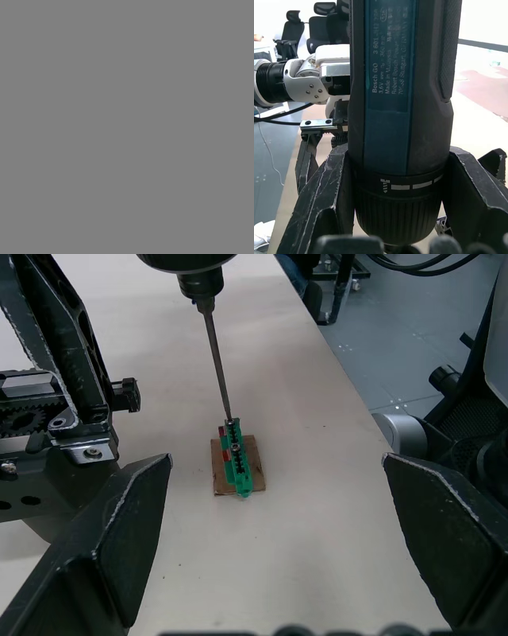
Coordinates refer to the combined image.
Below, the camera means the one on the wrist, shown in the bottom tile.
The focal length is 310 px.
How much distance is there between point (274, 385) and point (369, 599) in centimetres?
15.2

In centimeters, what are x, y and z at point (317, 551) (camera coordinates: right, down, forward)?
(3.0, 5.1, 14.6)

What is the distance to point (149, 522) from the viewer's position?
81 millimetres

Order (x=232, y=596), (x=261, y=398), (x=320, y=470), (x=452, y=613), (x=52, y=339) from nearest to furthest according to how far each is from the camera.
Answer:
1. (x=452, y=613)
2. (x=52, y=339)
3. (x=232, y=596)
4. (x=320, y=470)
5. (x=261, y=398)

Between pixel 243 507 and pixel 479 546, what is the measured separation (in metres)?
0.11

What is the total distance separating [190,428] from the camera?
20.1 centimetres

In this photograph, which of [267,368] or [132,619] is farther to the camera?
[267,368]

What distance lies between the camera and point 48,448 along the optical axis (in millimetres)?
105

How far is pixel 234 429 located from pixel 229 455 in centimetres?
1.8

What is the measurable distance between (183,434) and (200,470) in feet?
0.10

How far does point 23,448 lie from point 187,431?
0.10 metres

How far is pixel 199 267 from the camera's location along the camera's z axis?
0.305ft

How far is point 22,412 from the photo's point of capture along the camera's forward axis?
4.83 inches

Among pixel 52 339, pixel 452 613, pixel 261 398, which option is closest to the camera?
pixel 452 613

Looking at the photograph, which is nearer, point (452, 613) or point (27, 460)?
point (452, 613)

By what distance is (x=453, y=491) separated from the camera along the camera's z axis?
0.227 ft

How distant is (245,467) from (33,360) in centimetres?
10.0

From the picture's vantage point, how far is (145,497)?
7.9cm

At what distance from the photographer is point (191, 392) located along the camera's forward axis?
225 millimetres

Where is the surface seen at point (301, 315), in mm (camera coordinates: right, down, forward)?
(47, -125, 307)

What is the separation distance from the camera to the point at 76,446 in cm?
11.1

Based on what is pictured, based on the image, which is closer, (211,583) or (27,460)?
(27,460)

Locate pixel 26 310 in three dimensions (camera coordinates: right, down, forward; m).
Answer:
(-0.062, -0.036, 0.085)
